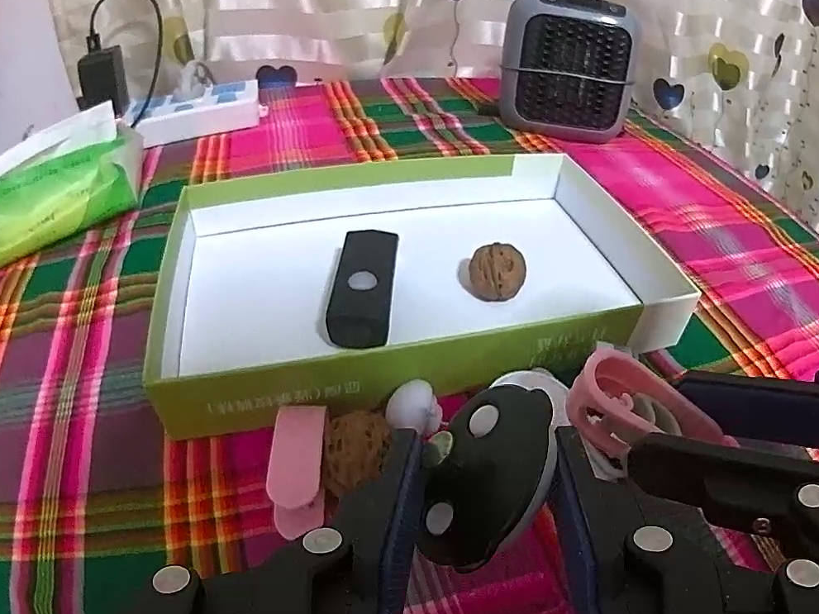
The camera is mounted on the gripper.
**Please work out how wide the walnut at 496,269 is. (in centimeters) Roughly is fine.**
Somewhere near 3 centimeters.

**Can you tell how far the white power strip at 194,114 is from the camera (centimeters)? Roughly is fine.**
Around 37 centimeters.

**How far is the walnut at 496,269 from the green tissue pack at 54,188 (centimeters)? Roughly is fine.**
They're about 30 centimeters apart.

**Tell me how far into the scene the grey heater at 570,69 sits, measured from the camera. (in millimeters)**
398 millimeters from the camera.

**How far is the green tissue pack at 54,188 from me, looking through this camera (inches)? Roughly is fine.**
Around 10 inches.

